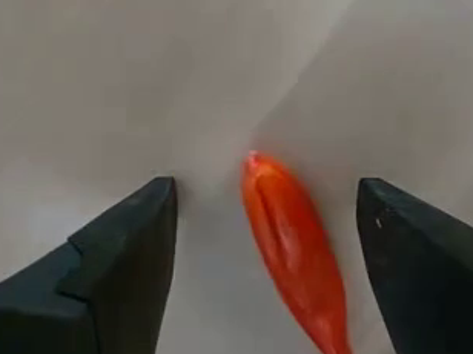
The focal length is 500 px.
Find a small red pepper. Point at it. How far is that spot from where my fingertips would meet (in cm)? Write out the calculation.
Where the fingertips would meet: pixel (273, 204), depth ~ 11.0 cm
Small red pepper: pixel (294, 252), depth ~ 10.5 cm
Forward = object depth - fingertip depth = 10.5 - 11.0 = -0.5 cm
Right of the fingertips ~ 0.4 cm
Down from the fingertips ~ 0.9 cm
Distance = sqrt(forward**2 + right**2 + down**2) = sqrt((-0.5)**2 + 0.4**2 + 0.9**2) = 1.1 cm
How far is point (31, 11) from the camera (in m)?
0.095
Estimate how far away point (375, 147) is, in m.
0.107
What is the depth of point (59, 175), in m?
0.105
